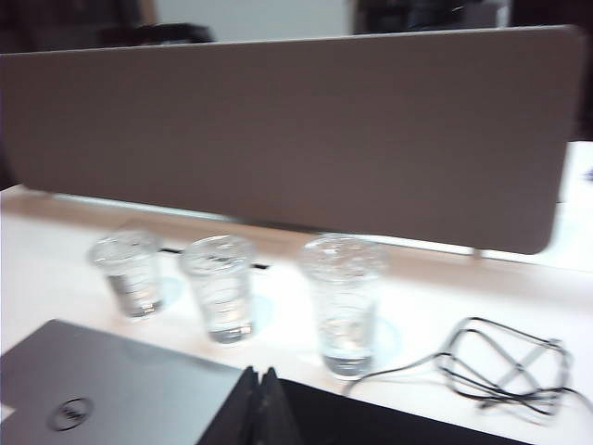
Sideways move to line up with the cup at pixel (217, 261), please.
Left 10.0 centimetres.
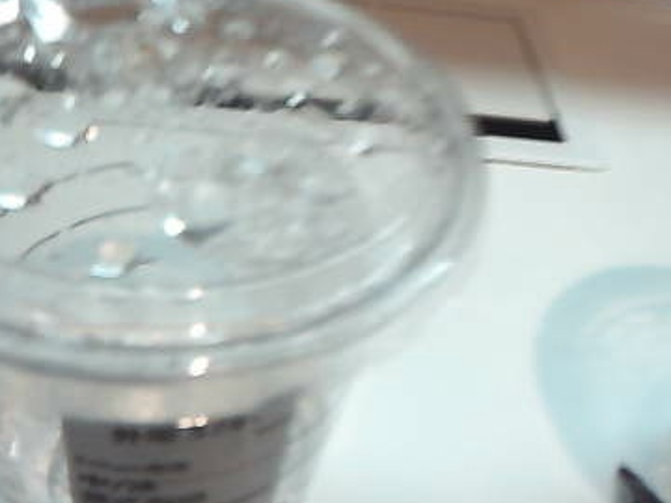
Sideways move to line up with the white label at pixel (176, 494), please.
Left 1.9 centimetres.
